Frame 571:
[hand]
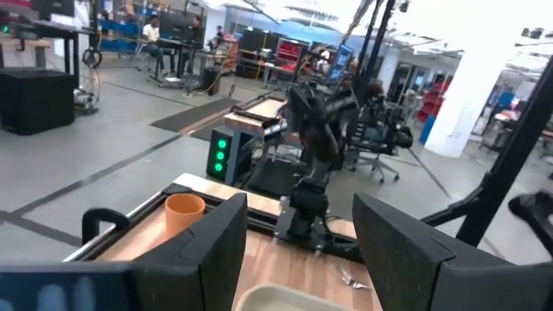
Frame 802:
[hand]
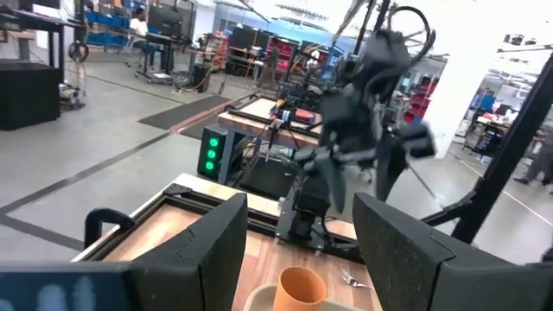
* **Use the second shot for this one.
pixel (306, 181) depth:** 0.66 m
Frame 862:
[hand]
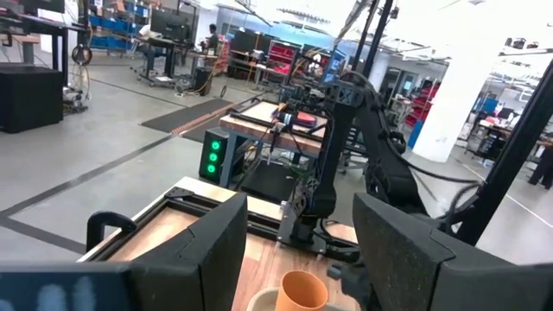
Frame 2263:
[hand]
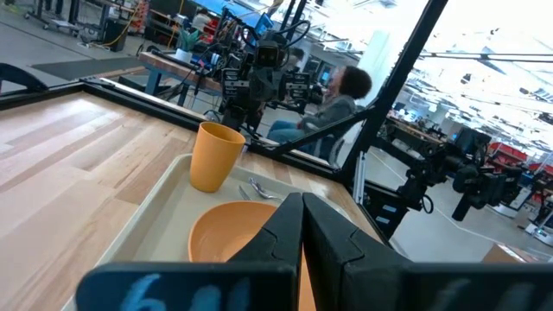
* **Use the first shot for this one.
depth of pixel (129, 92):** 4.71 m
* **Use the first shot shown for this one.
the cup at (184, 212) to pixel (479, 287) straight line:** 0.60 m
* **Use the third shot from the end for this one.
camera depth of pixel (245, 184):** 2.15 m
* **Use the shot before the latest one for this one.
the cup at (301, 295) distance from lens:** 0.47 m
